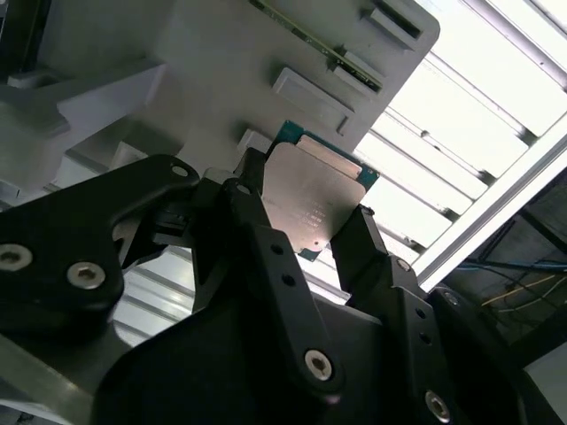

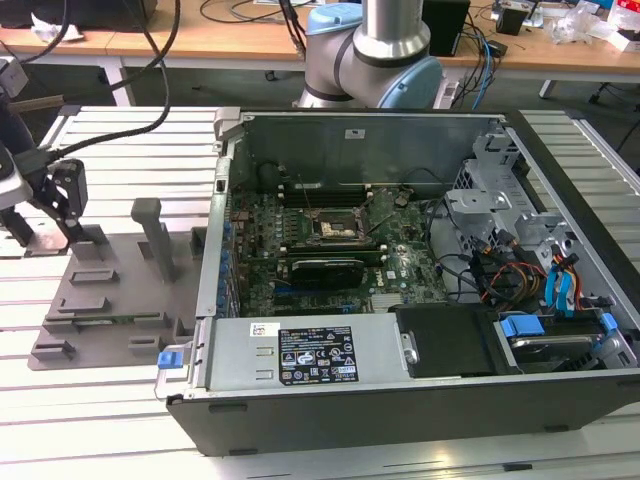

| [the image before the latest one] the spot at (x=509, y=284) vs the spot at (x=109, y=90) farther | spot at (x=509, y=284) |
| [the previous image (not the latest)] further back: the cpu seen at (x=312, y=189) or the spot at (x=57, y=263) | cpu seen at (x=312, y=189) |
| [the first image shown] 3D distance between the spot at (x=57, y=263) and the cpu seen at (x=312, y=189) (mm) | 96 |
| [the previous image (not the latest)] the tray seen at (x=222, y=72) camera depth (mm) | 232 |
